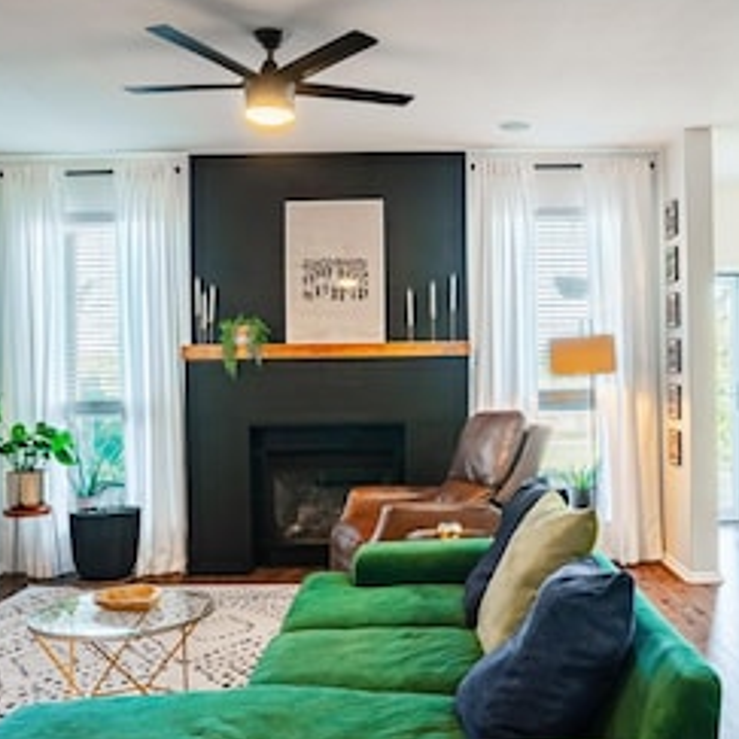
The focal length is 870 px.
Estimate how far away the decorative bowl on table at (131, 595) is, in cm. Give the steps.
Endpoints: (93, 596), (160, 596)
Physical span ~ 22.9 cm
Span in pixels = 160 - 93 = 67 px
Depth = focal length * physical span / span in pixels = 870 * 22.9 / 67 = 297.4 cm
